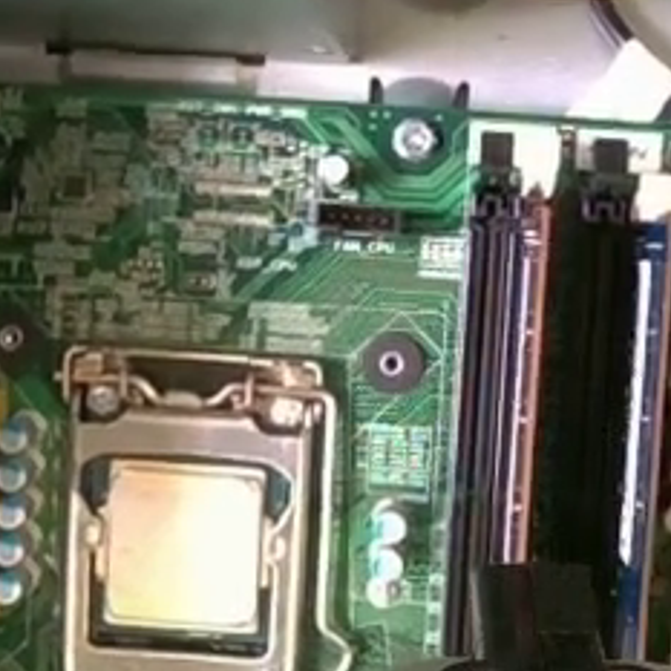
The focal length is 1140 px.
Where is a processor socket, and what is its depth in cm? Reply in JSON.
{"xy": [200, 502], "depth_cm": 21.8}
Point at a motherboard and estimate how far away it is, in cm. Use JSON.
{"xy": [15, 421], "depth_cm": 21.7}
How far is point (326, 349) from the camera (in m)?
0.221
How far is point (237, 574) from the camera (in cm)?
21.9
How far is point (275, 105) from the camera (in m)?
0.219
